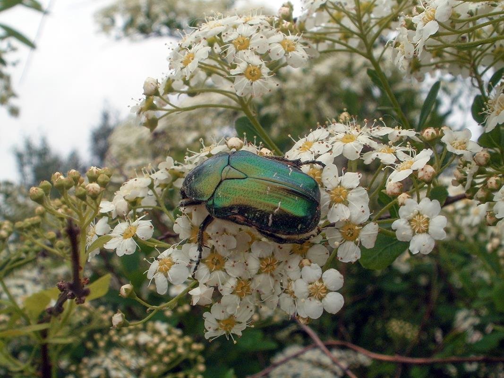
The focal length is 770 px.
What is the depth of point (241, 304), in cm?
9.5
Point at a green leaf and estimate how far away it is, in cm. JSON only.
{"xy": [382, 252], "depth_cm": 10.2}
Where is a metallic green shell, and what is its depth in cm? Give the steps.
Location: (255, 193)
Endpoints: (187, 175), (319, 209)
Apparent span = √((319 − 187)² + (209 − 175)²) = 136 px
Real span ≈ 1.7 cm
Distance = focal length × real span / apparent span = 770 × 1.7 / 136 = 9.6 cm
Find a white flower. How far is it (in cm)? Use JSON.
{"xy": [344, 194], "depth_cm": 9.4}
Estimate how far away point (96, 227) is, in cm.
10.6
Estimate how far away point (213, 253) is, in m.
0.096
